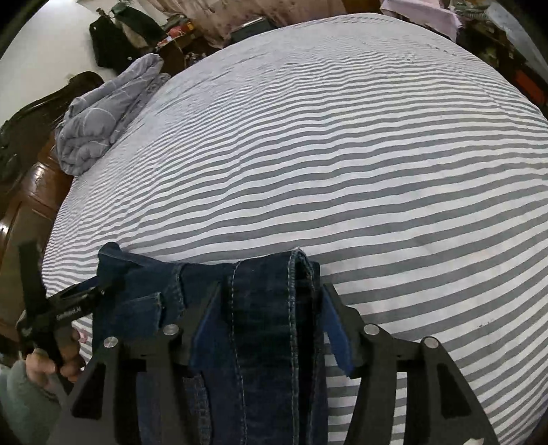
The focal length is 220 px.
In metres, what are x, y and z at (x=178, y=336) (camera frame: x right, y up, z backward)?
(-0.037, -0.044, -0.068)

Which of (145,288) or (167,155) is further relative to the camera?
(167,155)

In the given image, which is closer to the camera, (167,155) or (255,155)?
(255,155)

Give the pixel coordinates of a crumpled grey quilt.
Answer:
(104,114)

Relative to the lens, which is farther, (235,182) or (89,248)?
(89,248)

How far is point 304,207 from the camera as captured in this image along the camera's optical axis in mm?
185

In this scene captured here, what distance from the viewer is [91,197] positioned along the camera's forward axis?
50.5 cm

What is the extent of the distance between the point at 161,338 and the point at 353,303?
0.120 metres

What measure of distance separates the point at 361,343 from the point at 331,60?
0.459 metres

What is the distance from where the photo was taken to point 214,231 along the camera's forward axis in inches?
8.21

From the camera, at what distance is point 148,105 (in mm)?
801

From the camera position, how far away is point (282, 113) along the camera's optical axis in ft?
0.896

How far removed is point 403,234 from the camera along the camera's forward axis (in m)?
0.141

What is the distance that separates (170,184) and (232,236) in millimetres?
168

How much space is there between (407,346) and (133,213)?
38.6 cm

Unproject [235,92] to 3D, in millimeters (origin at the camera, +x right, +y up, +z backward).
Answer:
(-77, 267, -377)

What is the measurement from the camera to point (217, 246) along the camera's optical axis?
19.8 centimetres

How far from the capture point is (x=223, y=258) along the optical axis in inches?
7.44
